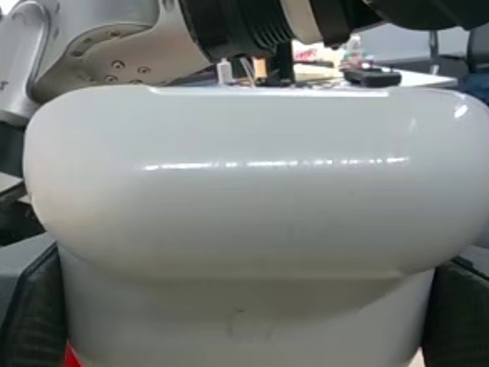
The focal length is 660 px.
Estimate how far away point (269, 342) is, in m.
0.09
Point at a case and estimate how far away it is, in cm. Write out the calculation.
Position in the image: (262, 237)
Endpoints: (58, 244), (463, 248)
Span in the image = √((463 − 58)² + (248 − 244)²) = 405 px
Physical span ≈ 4.8 cm
Distance = focal length × physical span ÷ span in the image = 660 × 4.8 ÷ 405 = 7.8 cm
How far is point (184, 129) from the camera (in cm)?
7.7
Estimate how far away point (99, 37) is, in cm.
26.6
